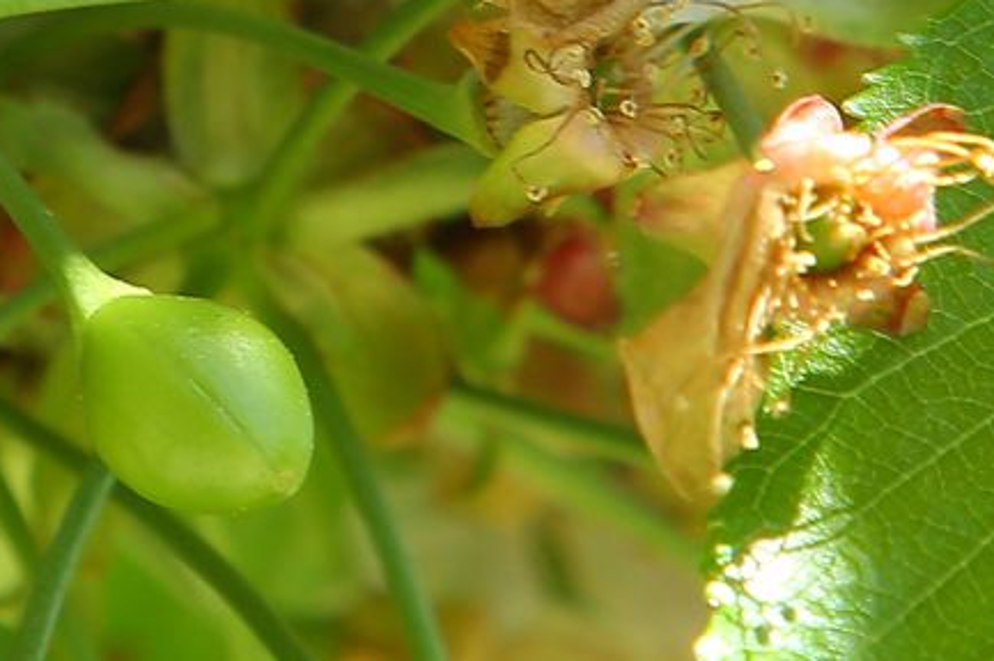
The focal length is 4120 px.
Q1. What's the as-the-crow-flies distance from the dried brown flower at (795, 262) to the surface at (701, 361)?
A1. approx. 6 mm

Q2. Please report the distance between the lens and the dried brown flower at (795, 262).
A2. approx. 148 mm

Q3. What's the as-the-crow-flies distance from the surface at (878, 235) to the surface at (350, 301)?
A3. approx. 35 mm

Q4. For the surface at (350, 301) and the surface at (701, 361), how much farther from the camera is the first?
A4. approx. 27 mm

